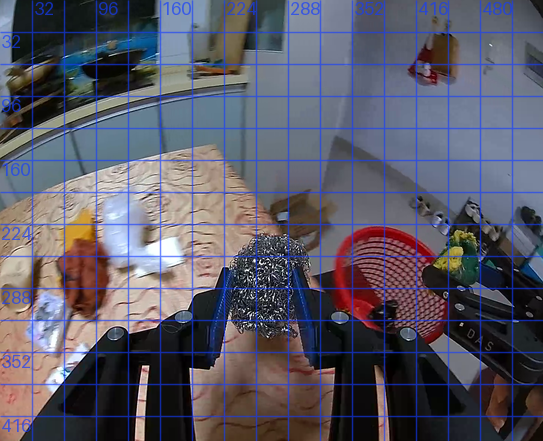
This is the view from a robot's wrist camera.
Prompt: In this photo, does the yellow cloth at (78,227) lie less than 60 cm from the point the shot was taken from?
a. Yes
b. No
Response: a.

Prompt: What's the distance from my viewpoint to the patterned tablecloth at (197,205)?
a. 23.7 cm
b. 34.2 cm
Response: b.

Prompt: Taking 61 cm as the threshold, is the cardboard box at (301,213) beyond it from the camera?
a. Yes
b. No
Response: a.

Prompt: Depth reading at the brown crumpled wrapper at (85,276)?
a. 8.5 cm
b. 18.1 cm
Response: b.

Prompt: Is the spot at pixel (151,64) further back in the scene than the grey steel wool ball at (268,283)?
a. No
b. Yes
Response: b.

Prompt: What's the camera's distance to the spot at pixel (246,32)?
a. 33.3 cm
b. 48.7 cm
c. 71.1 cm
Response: c.

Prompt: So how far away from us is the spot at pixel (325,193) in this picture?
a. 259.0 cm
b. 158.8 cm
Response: b.

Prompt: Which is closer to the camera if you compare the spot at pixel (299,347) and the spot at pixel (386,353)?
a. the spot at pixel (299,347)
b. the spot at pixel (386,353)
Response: b.

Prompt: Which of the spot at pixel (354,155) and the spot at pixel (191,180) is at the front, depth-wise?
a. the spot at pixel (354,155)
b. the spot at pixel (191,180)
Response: b.

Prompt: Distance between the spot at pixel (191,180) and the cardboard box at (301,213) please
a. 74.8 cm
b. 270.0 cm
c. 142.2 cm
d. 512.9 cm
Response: a.

